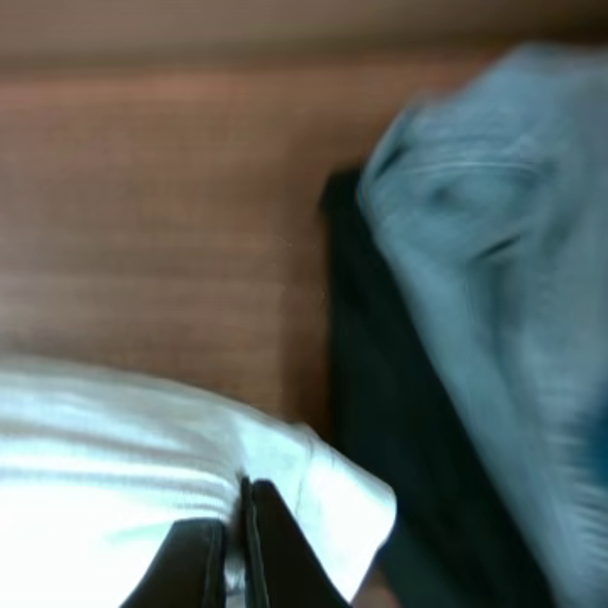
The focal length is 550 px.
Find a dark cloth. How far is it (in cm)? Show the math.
Location: (455, 558)
Opposite edges: (336, 439), (445, 389)
Size in pixels = √((445 − 336)² + (439 − 389)²) = 120 px
Physical size ≈ 4.4 cm
Distance from the camera = focal length × physical size / size in pixels = 550 × 4.4 / 120 = 20.2 cm
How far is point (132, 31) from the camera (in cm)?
23.8
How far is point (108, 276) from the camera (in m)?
0.244
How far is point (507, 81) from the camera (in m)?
0.158
